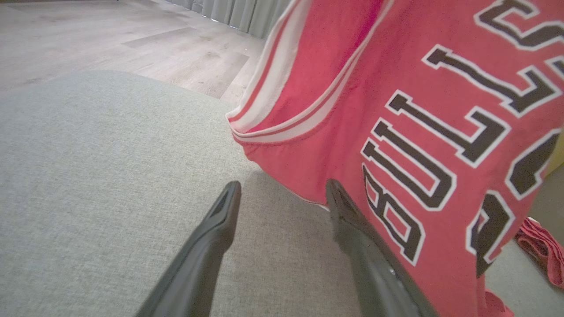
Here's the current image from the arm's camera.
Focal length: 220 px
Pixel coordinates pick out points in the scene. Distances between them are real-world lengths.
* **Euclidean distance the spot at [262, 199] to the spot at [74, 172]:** 170 mm
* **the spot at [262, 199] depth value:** 229 mm
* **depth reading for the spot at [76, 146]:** 203 mm
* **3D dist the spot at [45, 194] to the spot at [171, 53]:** 1697 mm
